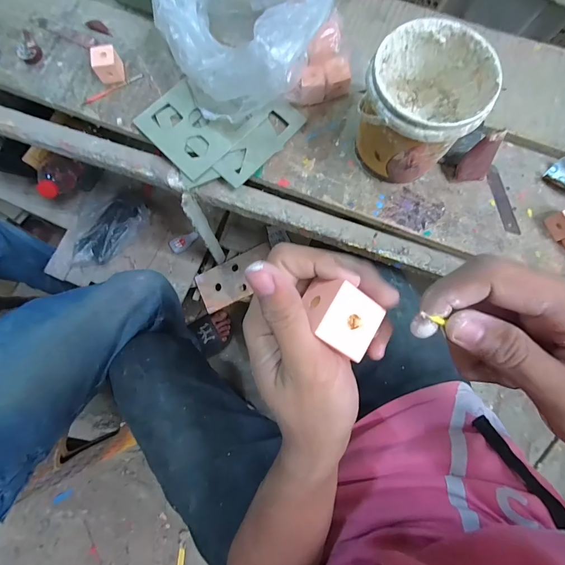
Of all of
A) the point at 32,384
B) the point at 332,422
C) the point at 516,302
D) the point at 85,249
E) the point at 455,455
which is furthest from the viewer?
the point at 85,249

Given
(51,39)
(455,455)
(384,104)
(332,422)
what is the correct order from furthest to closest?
1. (51,39)
2. (455,455)
3. (384,104)
4. (332,422)

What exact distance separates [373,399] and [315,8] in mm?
442

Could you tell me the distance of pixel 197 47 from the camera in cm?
39.2

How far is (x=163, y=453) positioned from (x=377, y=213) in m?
0.405

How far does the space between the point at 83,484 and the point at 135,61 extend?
3.514ft

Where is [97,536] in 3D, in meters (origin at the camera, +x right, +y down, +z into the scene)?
(-0.524, 0.718, 0.912)

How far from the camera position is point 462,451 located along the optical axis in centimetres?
34.8

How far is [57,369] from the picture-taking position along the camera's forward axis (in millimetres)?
423

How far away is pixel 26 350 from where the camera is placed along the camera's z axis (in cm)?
41.9

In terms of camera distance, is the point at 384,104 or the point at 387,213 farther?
the point at 387,213

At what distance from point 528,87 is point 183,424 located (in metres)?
0.660

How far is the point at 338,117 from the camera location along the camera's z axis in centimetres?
44.6

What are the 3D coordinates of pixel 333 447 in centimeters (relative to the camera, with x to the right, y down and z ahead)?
(2.7, 8.7, 17.1)

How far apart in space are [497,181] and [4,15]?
73.9 centimetres

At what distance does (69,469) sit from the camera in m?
0.586

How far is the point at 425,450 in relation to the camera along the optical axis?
0.356 meters

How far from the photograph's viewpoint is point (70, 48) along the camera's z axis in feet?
1.519

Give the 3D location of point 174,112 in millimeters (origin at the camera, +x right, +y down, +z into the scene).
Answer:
(-147, -230, 438)

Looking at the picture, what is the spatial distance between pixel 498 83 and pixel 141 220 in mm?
675

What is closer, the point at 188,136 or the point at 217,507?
the point at 217,507

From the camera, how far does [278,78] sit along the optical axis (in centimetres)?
33.8

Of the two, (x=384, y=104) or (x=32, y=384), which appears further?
(x=32, y=384)
